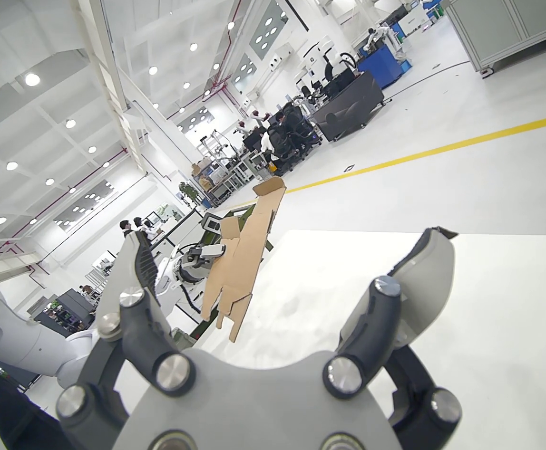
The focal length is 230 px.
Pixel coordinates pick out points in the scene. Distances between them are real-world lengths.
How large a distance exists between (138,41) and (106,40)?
96.4 centimetres

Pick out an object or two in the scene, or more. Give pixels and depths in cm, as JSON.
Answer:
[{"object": "carton", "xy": [242, 256], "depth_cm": 34.3}]

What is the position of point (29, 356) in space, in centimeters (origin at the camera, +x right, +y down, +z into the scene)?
(-47.6, 26.0, 40.1)

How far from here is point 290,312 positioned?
590 millimetres

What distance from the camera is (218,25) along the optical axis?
214.20 inches

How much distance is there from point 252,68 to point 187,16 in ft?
7.91

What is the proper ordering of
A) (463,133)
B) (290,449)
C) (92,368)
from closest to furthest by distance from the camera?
(290,449), (92,368), (463,133)

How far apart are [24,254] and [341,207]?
20.639ft

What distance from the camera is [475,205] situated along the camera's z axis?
1.15 meters

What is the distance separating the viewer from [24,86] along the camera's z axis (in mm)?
2953

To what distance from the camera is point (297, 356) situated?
476mm

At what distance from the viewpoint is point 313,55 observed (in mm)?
3156

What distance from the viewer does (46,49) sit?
278.4cm

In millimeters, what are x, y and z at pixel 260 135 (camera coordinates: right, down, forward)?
(-303, -1890, 4686)

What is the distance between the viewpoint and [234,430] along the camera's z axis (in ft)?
0.16

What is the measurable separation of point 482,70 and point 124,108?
19.312 ft

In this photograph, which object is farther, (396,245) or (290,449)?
(396,245)

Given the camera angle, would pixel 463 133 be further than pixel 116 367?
Yes
